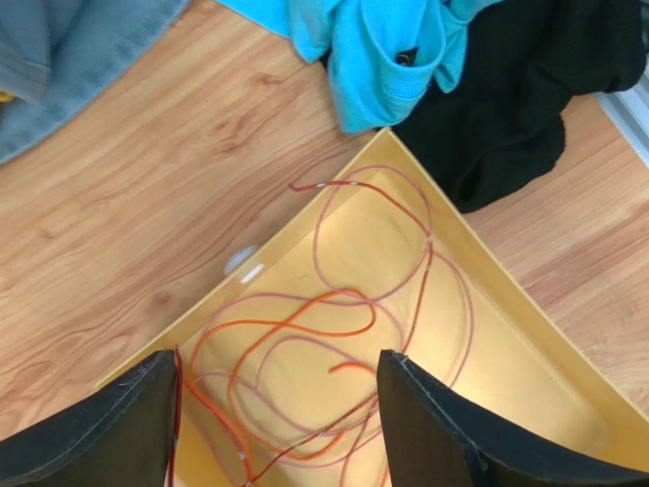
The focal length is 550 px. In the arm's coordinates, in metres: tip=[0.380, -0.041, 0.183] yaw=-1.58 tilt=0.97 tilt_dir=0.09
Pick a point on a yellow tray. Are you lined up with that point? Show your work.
Yellow tray: at (529, 378)
Spot straight below the gripper: (321, 354)
Offset right in the image ≈ 0.112 m
Offset up in the image ≈ -0.014 m
Image right, in the arm's axes = (cos(yaw), sin(yaw)) = (cos(-1.58), sin(-1.58)) = (-0.009, -1.000)
Image up, in the arm's axes = (-sin(yaw), cos(yaw)) = (1.000, -0.009)
Move = offset right × image right + offset up × image up = 0.112 × (-0.009, -1.000) + (-0.014) × (1.000, -0.009) = (-0.015, -0.112) m
New position = tip + move = (0.380, -0.041) + (-0.015, -0.112) = (0.365, -0.153) m
Length of the move = √((-0.015)² + (-0.112)²) = 0.113 m
Lined up (within 0.02 m)? 0.113 ≥ 0.02, so no
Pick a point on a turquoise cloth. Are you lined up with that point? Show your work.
Turquoise cloth: at (372, 30)
Spot straight below the gripper: (321, 354)
Offset right in the image ≈ 0.031 m
Offset up in the image ≈ 0.153 m
Image right, in the arm's axes = (cos(yaw), sin(yaw)) = (cos(-1.58), sin(-1.58)) = (-0.009, -1.000)
Image up, in the arm's axes = (-sin(yaw), cos(yaw)) = (1.000, -0.009)
Move = offset right × image right + offset up × image up = 0.031 × (-0.009, -1.000) + 0.153 × (1.000, -0.009) = (0.153, -0.032) m
New position = tip + move = (0.380, -0.041) + (0.153, -0.032) = (0.533, -0.073) m
Length of the move = √(0.153² + (-0.032)²) = 0.156 m
Lined up (within 0.02 m)? 0.156 ≥ 0.02, so no
